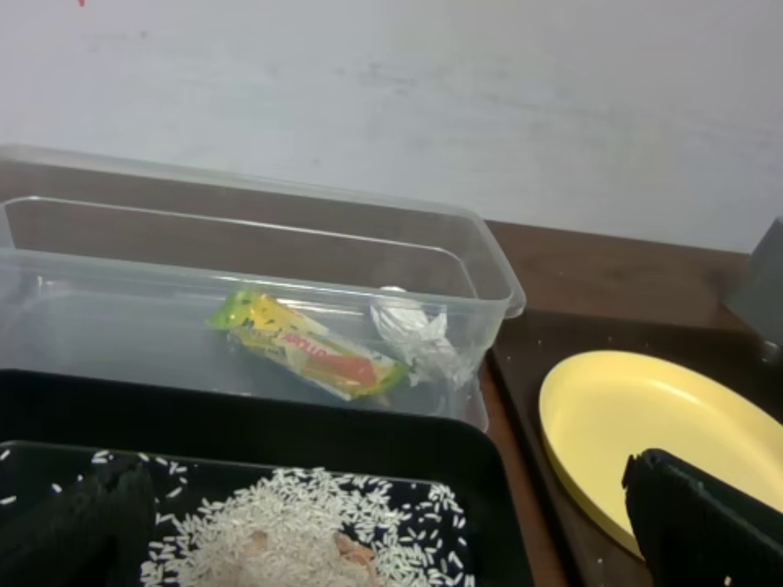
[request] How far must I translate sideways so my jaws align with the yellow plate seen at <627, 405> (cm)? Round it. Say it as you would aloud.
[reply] right seventeen centimetres
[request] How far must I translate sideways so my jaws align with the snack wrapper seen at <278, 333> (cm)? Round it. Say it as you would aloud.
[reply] left five centimetres
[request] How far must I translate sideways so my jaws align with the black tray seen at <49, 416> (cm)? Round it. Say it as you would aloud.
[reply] left seventeen centimetres
